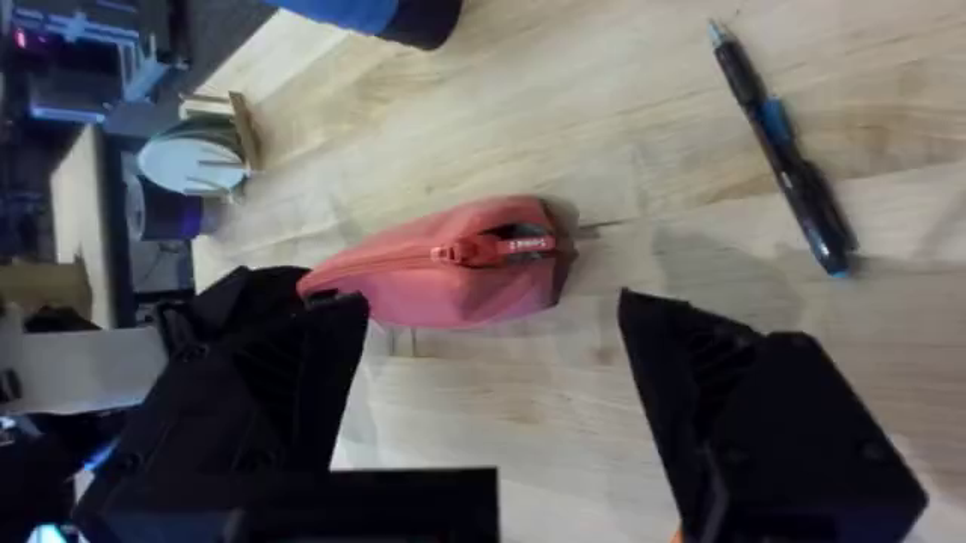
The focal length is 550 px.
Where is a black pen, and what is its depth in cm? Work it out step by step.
Location: (803, 186)
Endpoints: (728, 33), (848, 273)
Span in the image = √((848 − 728)² + (273 − 33)²) = 268 px
Real span ≈ 13.3 cm
Depth = focal length × real span / span in the image = 550 × 13.3 / 268 = 27.3 cm
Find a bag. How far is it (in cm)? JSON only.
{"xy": [464, 269], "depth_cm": 32.3}
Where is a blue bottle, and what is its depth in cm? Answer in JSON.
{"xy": [414, 23], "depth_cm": 41.8}
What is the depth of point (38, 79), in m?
4.305
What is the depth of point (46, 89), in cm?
433.9
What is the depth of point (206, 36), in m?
3.126
